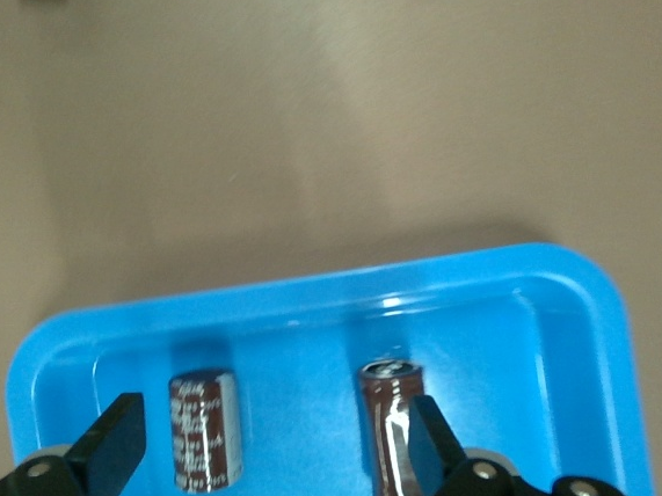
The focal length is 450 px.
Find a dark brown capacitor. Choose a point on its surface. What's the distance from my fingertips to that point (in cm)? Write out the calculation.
Where the fingertips would meet: pixel (276, 419), depth ≈ 16.4 cm
Dark brown capacitor: pixel (204, 413), depth ≈ 18.9 cm
Ahead = object depth - fingertip depth = 18.9 - 16.4 = 2.5 cm
Right of the fingertips ≈ -3.2 cm
Down from the fingertips ≈ 0.7 cm
Distance = √(ahead² + right² + down²) = √(2.5² + (-3.2)² + 0.7²) = 4.1 cm
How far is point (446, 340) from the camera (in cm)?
21.1
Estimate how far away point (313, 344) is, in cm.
21.4
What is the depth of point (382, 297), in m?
0.183
